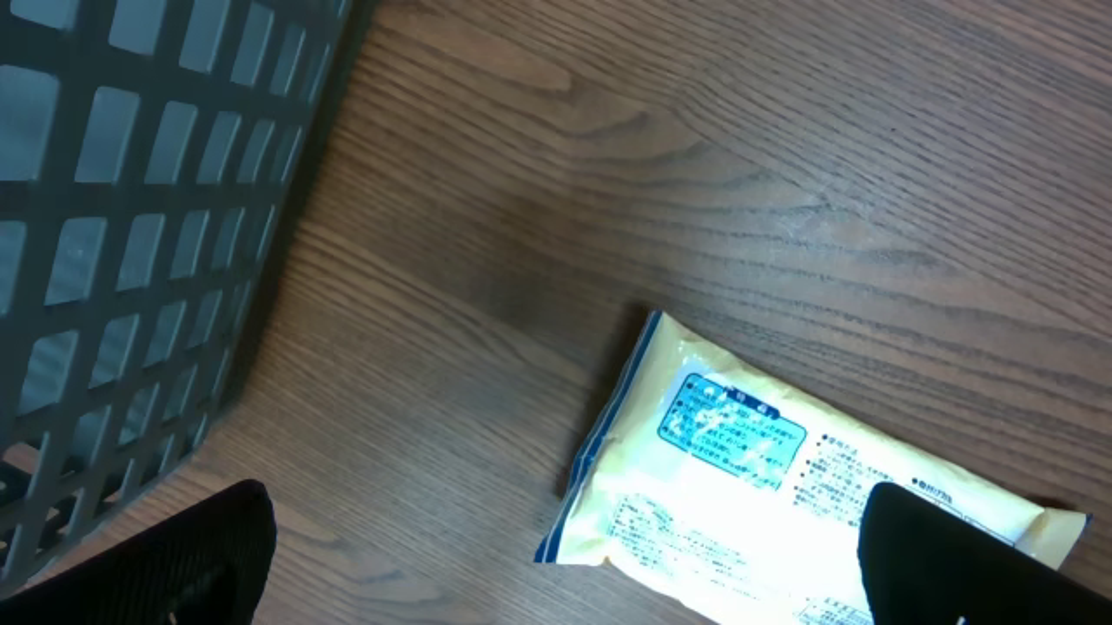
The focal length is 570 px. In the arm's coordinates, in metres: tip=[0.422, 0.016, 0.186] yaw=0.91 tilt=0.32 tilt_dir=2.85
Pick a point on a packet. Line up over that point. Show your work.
Packet: at (727, 471)
Where the gripper would land: (603, 322)
Gap right in the image ≈ 0.060 m
Gap up in the image ≈ -0.065 m
Image right, in the arm's axes = (cos(yaw), sin(yaw)) = (cos(0.91), sin(0.91)) = (0.614, 0.790)
Image up, in the arm's axes = (-sin(yaw), cos(yaw)) = (-0.790, 0.614)
Move = gap right * image right + gap up * image up = 0.060 * (0.614, 0.790) + (-0.065) * (-0.790, 0.614) = (0.088, 0.007) m
New position = tip + move = (0.422, 0.016) + (0.088, 0.007) = (0.510, 0.023) m
Length of the move = sqrt(0.088^2 + 0.007^2) = 0.088 m
Lined up before moving (within 0.02 m)? 0.088 >= 0.02, so no
